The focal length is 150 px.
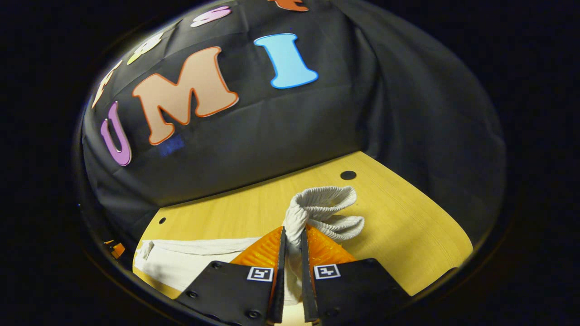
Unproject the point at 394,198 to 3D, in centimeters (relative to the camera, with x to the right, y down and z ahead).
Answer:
(28.5, 9.8, 31.6)

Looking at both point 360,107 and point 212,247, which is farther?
point 360,107

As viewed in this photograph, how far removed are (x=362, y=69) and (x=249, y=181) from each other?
765mm

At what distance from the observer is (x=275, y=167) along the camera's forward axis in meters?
0.597

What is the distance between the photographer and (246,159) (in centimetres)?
55.4

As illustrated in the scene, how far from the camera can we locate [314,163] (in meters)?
0.622

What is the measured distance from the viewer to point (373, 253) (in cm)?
20.5

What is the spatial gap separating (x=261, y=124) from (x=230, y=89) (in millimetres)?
191

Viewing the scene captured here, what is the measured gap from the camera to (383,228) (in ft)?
0.819

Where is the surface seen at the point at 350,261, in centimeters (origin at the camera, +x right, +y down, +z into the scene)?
(4.1, 7.3, 7.3)

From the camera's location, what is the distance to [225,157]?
0.524 metres

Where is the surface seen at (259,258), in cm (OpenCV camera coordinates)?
(-2.2, 7.3, 8.2)

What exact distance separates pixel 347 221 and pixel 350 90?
57.8 cm

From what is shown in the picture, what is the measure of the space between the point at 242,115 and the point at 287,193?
0.352 meters

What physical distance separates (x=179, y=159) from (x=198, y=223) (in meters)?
0.286

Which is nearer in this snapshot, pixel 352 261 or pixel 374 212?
pixel 352 261

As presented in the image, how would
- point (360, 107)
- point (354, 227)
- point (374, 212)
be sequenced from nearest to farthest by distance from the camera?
point (354, 227), point (374, 212), point (360, 107)

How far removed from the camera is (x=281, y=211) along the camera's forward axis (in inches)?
16.10

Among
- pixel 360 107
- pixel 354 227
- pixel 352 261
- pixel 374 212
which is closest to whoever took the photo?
pixel 352 261

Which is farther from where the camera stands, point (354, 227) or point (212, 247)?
point (212, 247)

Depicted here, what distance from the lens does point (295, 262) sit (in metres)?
0.100

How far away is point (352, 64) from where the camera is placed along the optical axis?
17.30 inches

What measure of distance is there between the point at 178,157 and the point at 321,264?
0.595 metres
